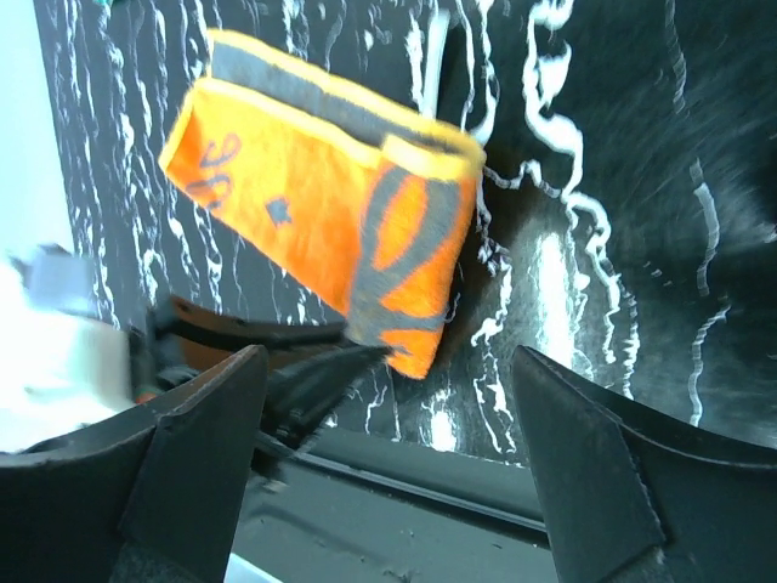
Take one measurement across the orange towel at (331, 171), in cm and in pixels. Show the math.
True size ≈ 13.7 cm
Endpoints: (288, 270), (367, 90)
Size in the image = √((367 - 288)² + (270 - 90)²) = 197 px
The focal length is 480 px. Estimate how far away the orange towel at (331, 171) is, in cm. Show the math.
Distance = focal length × true size / size in the image = 480 × 13.7 / 197 = 33.4 cm
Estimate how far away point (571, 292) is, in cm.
23.1
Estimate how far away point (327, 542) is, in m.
0.38
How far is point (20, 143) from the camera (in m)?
0.66
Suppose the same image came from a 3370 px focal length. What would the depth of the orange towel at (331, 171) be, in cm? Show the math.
Distance = focal length × true size / size in the image = 3370 × 13.7 / 197 = 234.4 cm
